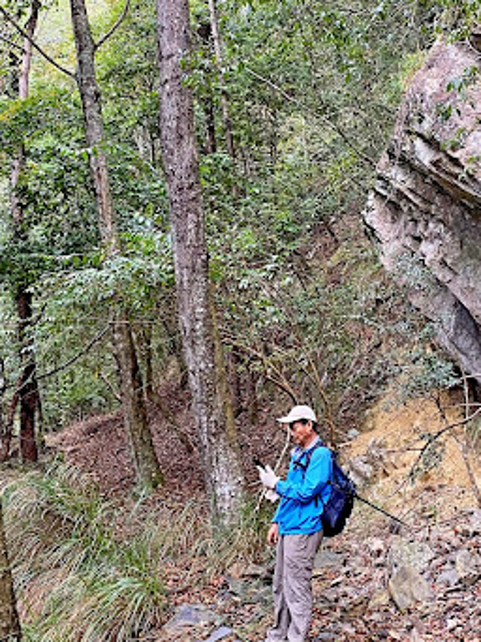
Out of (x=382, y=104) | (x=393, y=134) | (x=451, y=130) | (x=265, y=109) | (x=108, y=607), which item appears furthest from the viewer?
(x=265, y=109)

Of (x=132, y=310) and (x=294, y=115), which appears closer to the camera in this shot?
(x=132, y=310)

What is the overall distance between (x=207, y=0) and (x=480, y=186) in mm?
7637

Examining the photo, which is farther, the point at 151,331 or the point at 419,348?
the point at 151,331

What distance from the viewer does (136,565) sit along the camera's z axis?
5.70 meters

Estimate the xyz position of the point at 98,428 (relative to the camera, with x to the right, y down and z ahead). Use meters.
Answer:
(-2.95, 2.19, 14.62)

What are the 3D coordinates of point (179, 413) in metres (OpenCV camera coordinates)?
(-1.14, 1.72, 13.18)

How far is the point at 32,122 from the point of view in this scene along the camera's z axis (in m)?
9.88

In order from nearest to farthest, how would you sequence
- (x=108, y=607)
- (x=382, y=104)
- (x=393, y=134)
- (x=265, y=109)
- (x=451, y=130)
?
(x=108, y=607)
(x=451, y=130)
(x=393, y=134)
(x=382, y=104)
(x=265, y=109)

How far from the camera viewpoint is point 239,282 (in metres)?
7.85

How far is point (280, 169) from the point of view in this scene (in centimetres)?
1121

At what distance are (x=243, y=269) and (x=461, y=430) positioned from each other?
10.5 feet

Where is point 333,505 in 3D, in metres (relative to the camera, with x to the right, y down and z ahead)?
(0.63, 1.21, 4.60)

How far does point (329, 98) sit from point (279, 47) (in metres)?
1.64

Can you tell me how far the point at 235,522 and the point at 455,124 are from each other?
15.3ft

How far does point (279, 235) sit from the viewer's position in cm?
1018

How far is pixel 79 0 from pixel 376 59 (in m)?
4.40

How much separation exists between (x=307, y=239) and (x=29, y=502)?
5.98m

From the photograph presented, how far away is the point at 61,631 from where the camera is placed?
15.3 feet

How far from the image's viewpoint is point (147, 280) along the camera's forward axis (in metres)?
7.27

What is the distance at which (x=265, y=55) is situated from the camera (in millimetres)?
10461

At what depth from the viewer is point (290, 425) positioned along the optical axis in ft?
15.4
